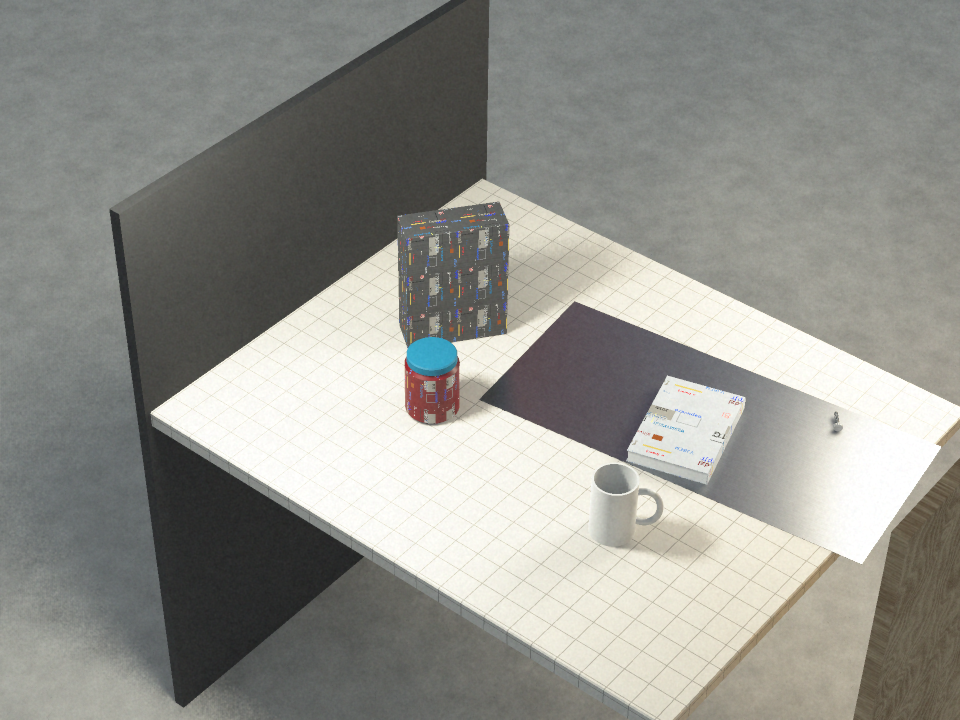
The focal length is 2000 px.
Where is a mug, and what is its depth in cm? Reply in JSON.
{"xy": [617, 504], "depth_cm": 276.1}
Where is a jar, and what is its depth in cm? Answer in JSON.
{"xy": [432, 380], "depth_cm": 294.4}
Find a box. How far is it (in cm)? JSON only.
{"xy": [453, 273], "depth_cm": 306.3}
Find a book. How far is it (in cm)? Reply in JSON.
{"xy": [686, 430], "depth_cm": 296.7}
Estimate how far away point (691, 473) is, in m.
2.912
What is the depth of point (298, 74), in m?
4.999
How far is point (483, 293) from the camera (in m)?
3.103
